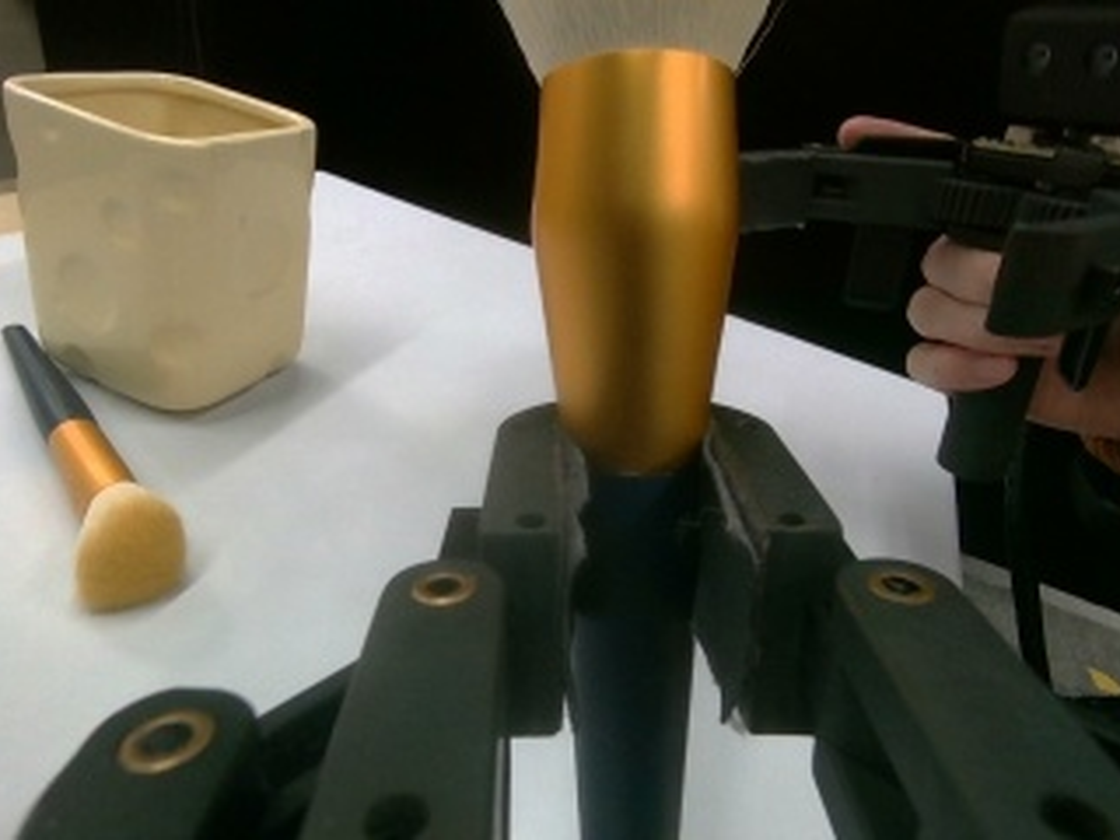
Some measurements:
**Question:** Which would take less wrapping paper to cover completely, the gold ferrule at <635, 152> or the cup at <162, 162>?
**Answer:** The gold ferrule

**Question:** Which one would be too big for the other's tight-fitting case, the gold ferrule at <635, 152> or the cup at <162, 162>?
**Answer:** The cup

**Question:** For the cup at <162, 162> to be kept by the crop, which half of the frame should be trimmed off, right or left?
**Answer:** Right

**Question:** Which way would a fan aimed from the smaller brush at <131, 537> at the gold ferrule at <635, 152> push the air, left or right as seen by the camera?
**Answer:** Right

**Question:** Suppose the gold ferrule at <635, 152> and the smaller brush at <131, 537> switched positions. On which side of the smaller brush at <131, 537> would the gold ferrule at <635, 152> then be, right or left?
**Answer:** Left

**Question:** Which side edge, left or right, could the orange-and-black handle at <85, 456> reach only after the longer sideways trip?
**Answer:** Right

